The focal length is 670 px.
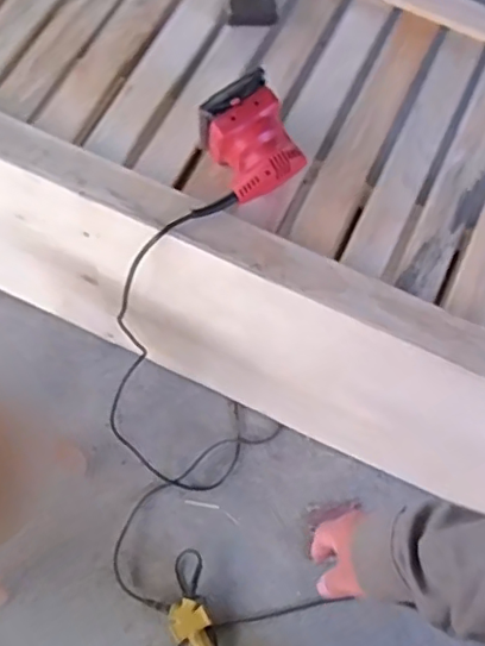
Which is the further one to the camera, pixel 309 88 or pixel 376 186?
pixel 309 88

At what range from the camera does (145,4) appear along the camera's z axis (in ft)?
3.550

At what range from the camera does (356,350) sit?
0.950 metres

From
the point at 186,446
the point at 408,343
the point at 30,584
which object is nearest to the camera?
the point at 408,343

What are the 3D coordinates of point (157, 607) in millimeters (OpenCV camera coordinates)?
(-160, 534, 1222)

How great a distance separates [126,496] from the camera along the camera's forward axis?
1311 mm

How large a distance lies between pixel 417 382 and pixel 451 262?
17.3cm

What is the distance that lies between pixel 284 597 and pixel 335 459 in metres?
0.292

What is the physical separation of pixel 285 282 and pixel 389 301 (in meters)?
0.139

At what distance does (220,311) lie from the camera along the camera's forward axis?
1.043 metres

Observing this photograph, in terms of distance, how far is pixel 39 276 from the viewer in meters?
1.280

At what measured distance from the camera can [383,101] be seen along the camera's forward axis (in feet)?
3.423

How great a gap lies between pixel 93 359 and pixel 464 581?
3.408 ft

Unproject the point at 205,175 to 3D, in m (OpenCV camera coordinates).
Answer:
(-0.053, -0.206, 0.959)

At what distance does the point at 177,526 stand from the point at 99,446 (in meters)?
0.224

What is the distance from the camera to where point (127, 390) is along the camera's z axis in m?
1.392

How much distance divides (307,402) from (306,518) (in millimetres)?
255

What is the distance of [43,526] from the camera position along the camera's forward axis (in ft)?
4.164

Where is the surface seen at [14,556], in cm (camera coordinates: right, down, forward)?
(-43.4, 44.4, 124.0)

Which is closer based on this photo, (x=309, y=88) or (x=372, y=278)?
(x=372, y=278)

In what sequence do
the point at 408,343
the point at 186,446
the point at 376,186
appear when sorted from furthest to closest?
1. the point at 186,446
2. the point at 376,186
3. the point at 408,343

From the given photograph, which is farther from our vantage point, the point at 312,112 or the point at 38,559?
the point at 38,559

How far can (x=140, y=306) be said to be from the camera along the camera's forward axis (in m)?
1.148
